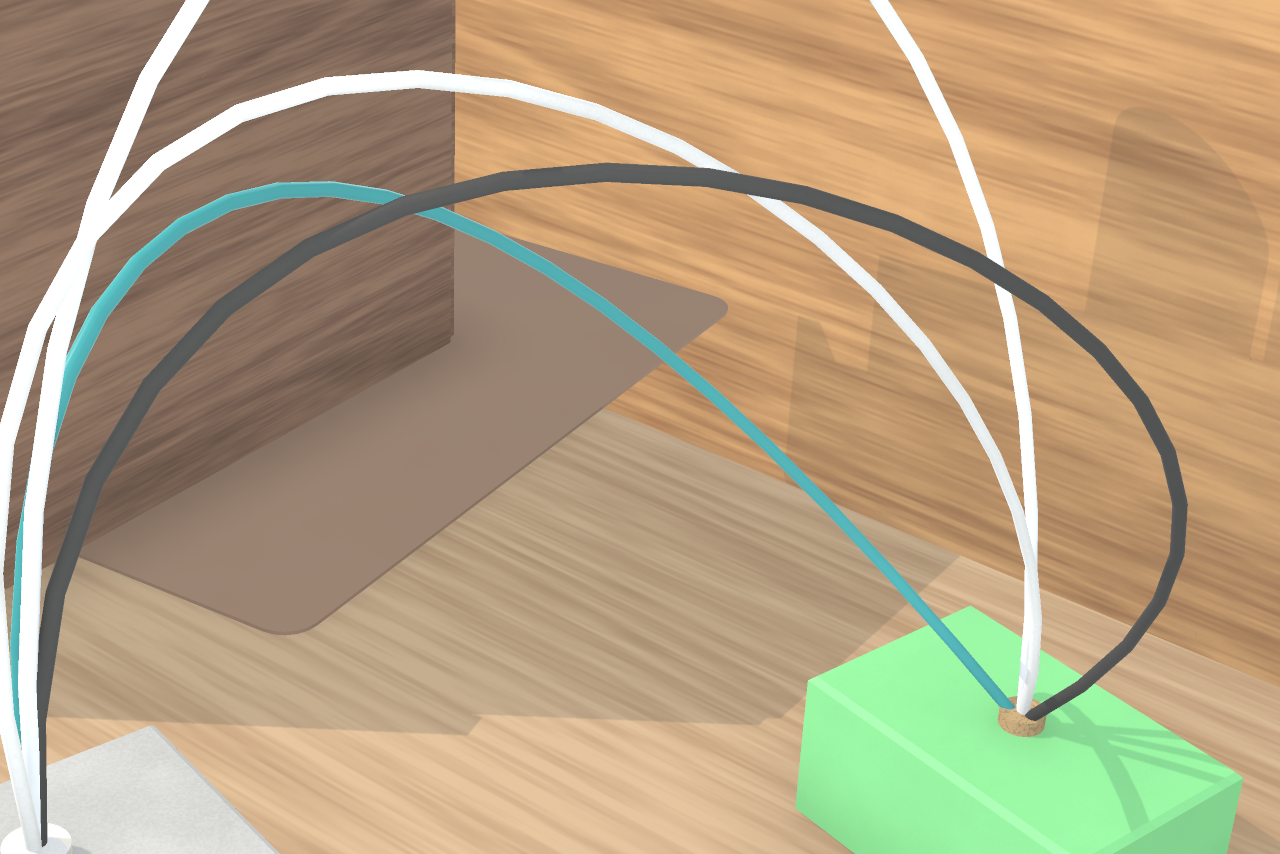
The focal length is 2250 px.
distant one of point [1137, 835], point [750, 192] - point [1137, 835]
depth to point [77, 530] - 44.8 cm
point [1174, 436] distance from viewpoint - 122.7 cm
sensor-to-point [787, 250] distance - 134.6 cm
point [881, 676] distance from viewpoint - 72.5 cm
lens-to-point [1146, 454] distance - 124.2 cm
